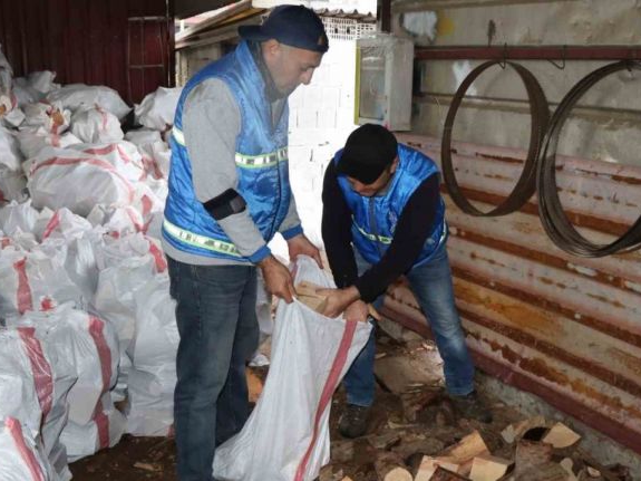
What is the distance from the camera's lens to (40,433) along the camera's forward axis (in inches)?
101

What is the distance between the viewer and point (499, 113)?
329 centimetres

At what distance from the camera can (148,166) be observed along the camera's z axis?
5.44 m

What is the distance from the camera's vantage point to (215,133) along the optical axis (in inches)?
80.8

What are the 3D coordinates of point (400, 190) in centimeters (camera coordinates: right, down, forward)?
(33, -20, 269)

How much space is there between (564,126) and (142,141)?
3.82 meters

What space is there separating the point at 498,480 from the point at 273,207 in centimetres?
141

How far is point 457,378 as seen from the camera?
131 inches

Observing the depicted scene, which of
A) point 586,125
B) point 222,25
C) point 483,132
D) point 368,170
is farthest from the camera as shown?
point 222,25

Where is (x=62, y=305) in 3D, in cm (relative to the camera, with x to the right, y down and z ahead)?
(-117, 29, 303)

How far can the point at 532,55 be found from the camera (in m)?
3.03

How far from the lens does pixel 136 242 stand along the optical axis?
3.75 meters

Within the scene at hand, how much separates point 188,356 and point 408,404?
1451 mm

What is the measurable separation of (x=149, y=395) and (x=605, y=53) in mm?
2526

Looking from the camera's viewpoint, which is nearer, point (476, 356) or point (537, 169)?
point (537, 169)

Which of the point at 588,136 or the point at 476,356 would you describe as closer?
the point at 588,136

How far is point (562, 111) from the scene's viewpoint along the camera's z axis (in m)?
2.78

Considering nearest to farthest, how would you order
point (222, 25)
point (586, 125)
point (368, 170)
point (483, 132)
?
point (368, 170), point (586, 125), point (483, 132), point (222, 25)

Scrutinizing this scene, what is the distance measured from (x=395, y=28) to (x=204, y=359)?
8.08 feet

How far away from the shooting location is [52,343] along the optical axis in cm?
276

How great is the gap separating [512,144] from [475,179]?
29cm

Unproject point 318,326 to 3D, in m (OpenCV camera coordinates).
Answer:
(-0.01, 0.32, 2.50)

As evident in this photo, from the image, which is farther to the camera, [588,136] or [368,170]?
[588,136]
